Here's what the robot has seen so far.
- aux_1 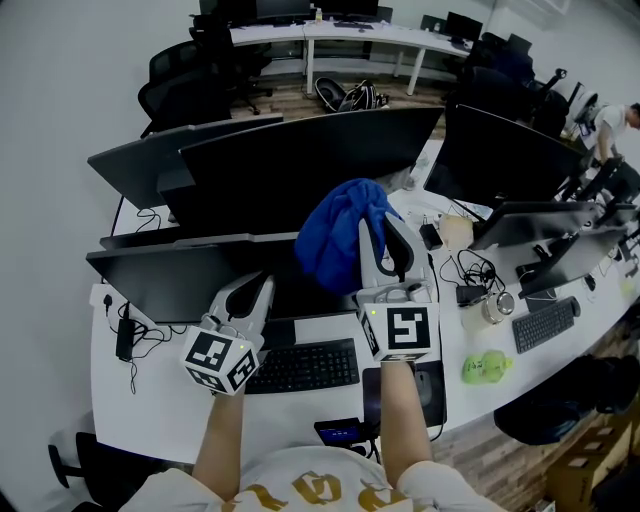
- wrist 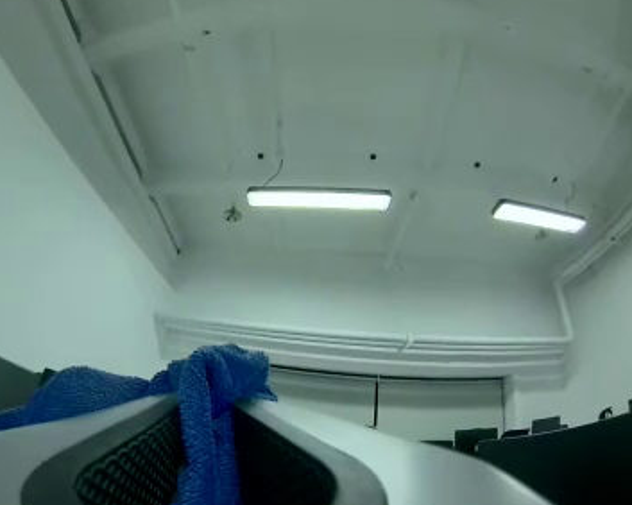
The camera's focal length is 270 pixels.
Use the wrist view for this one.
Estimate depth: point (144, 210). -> 2.72 m
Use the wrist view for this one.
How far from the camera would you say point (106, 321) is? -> 1.77 m
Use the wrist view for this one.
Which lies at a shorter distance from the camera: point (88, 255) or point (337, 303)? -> Point (88, 255)
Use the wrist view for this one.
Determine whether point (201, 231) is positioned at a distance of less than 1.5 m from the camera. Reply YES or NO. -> NO
